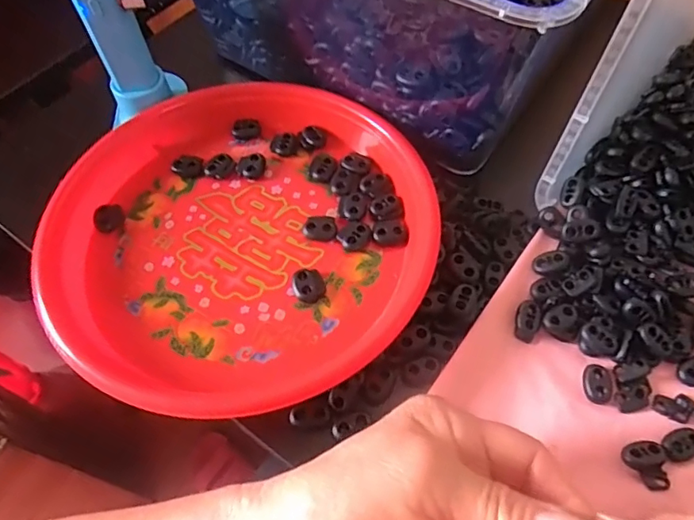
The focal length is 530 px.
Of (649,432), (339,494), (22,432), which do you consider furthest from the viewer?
(22,432)

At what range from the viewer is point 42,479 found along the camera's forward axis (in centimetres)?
60.6

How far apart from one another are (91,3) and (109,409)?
1.047 metres

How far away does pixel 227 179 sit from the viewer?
0.367m

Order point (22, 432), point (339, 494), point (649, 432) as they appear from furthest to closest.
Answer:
1. point (22, 432)
2. point (649, 432)
3. point (339, 494)

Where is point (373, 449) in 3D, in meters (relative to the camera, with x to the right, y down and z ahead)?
(0.011, 0.078, 0.217)

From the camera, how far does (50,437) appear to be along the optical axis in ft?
3.614

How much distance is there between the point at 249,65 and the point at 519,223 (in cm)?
24.4

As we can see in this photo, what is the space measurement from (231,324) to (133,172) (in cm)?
14.1

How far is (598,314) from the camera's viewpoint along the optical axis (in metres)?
0.308

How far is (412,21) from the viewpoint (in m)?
0.337

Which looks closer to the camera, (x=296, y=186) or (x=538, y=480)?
(x=538, y=480)

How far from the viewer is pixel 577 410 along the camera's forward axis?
29.0cm

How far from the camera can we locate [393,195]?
35.2 centimetres

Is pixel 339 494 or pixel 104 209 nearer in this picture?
pixel 339 494

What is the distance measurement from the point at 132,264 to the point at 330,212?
132mm

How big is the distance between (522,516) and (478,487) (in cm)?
1.8

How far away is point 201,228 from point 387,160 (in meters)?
0.134

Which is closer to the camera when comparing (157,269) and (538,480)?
(538,480)

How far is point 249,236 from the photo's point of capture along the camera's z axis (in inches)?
13.54

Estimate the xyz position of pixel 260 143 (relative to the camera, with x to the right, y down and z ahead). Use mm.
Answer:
(-64, -86, 388)

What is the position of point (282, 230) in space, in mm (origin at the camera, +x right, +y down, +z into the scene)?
(-42, -20, 345)

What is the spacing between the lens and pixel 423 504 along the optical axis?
0.200 meters
